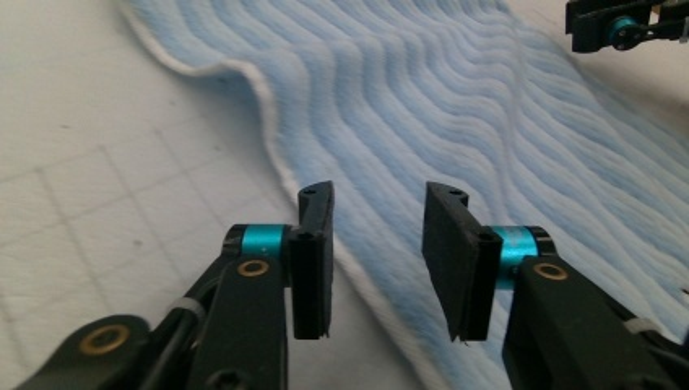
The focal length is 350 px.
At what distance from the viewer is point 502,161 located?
6.99 inches

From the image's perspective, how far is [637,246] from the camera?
0.169 m

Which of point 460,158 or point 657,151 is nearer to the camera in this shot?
point 460,158

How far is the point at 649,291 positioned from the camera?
0.153m

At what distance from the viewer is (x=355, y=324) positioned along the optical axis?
114 mm

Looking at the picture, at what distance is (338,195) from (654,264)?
153 millimetres

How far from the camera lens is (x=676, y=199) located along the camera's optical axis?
19.7cm

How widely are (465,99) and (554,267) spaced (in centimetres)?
15.1

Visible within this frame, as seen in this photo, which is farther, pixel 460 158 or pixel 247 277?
pixel 460 158

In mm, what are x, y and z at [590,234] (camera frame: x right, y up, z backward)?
(116, -19, -165)

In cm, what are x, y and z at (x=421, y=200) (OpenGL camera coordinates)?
(3.3, -0.2, -15.0)

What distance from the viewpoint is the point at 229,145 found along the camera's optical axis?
0.474ft

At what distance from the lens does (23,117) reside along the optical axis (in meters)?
0.129

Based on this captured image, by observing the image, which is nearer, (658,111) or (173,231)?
(173,231)

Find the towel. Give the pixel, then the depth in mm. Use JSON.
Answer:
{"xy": [455, 106], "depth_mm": 194}

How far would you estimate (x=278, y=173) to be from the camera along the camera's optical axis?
140mm

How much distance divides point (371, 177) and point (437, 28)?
0.143 meters

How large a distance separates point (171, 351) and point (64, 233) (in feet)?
0.264
